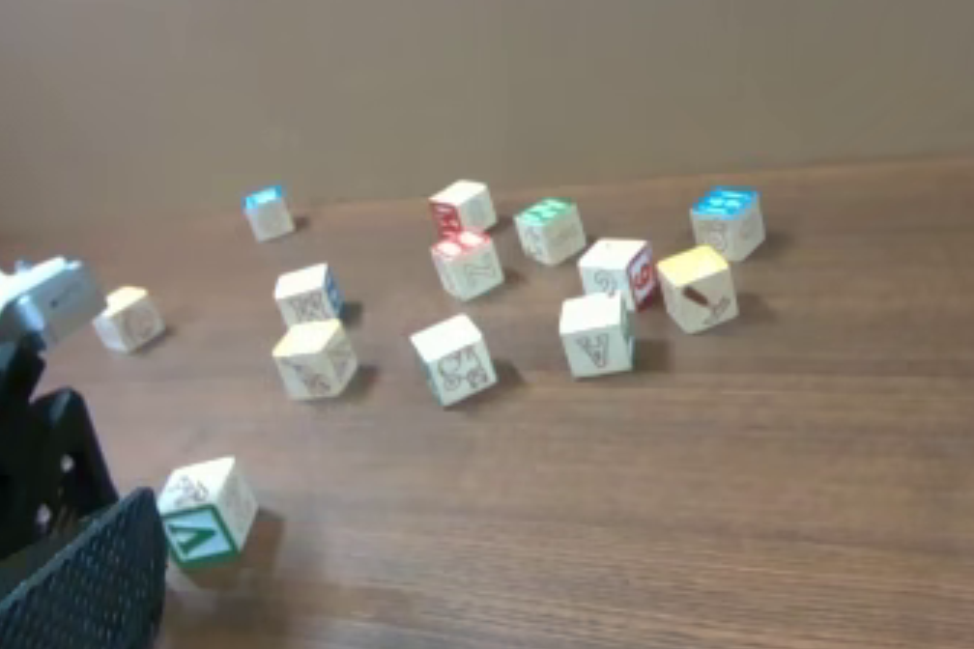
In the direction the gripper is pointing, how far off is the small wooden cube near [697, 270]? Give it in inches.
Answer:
Roughly 13.5 in.
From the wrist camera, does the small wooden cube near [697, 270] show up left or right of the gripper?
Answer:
Right.
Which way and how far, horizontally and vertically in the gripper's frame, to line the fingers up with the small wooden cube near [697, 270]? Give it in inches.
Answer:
Right 1.4 in / down 6.1 in.
